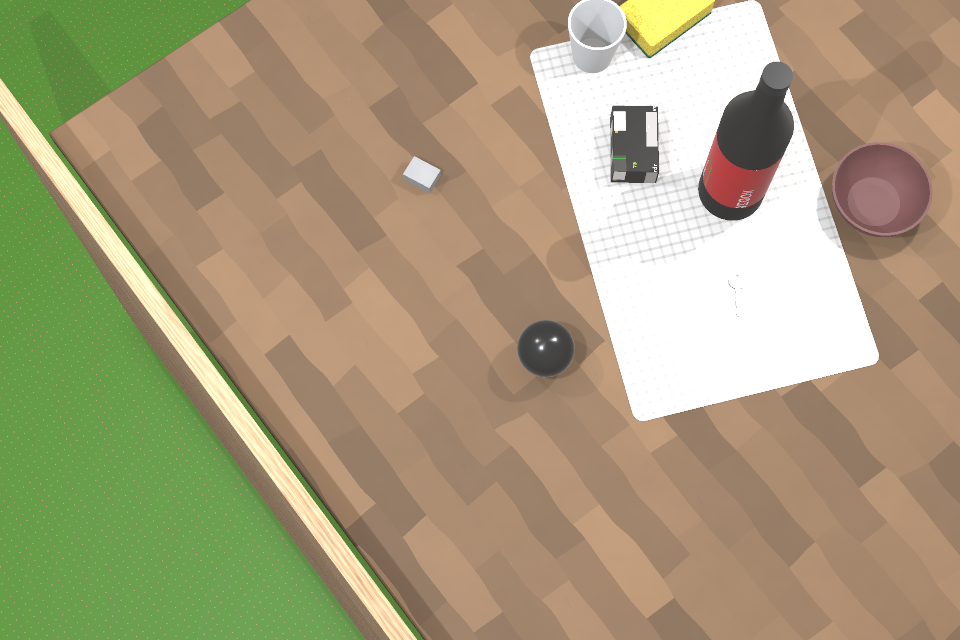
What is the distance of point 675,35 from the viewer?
1950 mm

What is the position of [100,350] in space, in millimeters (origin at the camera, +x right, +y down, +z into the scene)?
(-591, 47, 2573)

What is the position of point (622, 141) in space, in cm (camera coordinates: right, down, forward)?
(16.3, -20.4, 188.8)

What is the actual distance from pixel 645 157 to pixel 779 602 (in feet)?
1.699

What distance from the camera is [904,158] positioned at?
1885 millimetres

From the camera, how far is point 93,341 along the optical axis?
257.8 cm

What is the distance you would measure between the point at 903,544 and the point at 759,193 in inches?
16.26

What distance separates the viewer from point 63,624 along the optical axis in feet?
8.028

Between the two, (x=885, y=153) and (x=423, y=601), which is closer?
(x=423, y=601)

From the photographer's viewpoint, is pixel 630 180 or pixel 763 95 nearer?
pixel 763 95

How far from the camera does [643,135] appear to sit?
1891mm

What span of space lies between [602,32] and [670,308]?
343 mm

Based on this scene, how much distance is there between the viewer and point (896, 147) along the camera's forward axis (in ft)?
6.159

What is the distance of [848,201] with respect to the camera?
190.1cm

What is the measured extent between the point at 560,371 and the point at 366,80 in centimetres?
42.9

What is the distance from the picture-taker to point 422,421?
1.825 metres

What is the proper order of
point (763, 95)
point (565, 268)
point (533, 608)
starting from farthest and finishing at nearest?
point (565, 268)
point (533, 608)
point (763, 95)

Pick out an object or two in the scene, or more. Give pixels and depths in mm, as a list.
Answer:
- bottle (748, 147): 1712 mm
- bowl (881, 189): 1906 mm
